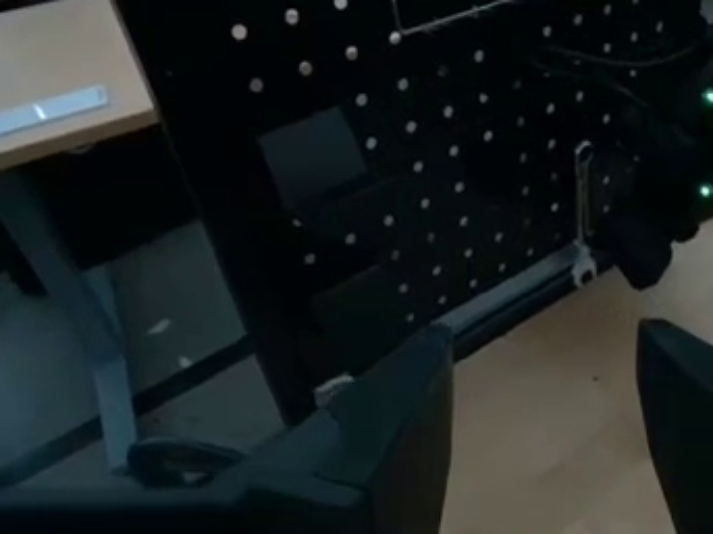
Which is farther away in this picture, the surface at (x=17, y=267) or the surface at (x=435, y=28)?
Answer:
the surface at (x=17, y=267)
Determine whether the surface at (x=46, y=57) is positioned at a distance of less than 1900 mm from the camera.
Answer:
yep
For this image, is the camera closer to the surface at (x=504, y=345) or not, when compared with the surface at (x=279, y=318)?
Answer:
nope
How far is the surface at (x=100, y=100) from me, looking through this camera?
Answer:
approx. 1167 mm
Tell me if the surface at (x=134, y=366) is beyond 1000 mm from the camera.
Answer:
yep
